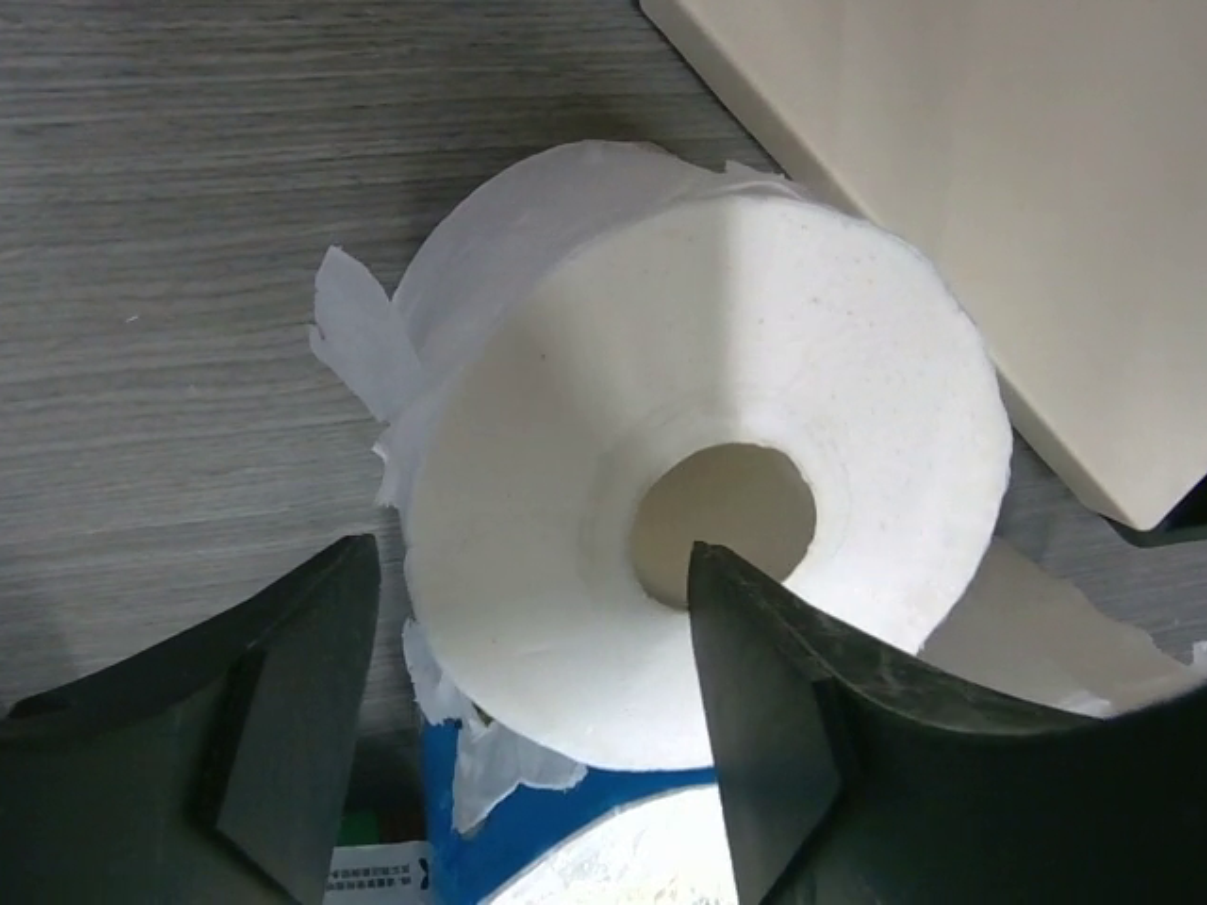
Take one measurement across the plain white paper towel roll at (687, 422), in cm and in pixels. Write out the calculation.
Real span ≈ 9.9 cm
Edges: (408, 574), (942, 285)
Span in the image = √((942 − 408)² + (574 − 285)²) = 607 px
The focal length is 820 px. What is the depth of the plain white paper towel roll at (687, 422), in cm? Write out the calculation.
Distance = focal length × real span / span in the image = 820 × 9.9 / 607 = 13.4 cm
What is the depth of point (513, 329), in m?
0.120
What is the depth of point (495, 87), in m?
0.199
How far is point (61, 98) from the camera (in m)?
0.181
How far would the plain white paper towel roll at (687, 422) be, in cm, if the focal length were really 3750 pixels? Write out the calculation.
Distance = focal length × real span / span in the image = 3750 × 9.9 / 607 = 61.2 cm
